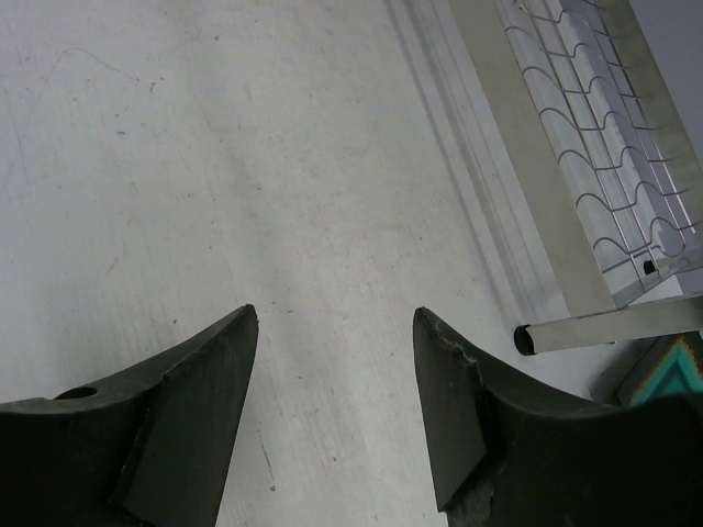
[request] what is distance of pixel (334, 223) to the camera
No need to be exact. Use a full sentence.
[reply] Pixel (334, 223) appears at a camera distance of 26 centimetres.
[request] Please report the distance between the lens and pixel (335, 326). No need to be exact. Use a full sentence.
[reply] The distance between the camera and pixel (335, 326) comes out to 24 centimetres.
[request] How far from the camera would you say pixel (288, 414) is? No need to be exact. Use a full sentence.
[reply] The distance between the camera and pixel (288, 414) comes out to 21 centimetres.
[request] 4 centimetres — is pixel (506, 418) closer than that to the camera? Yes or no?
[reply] No.
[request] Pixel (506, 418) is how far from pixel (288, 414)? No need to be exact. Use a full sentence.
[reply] The distance from pixel (288, 414) to pixel (506, 418) is 17 centimetres.
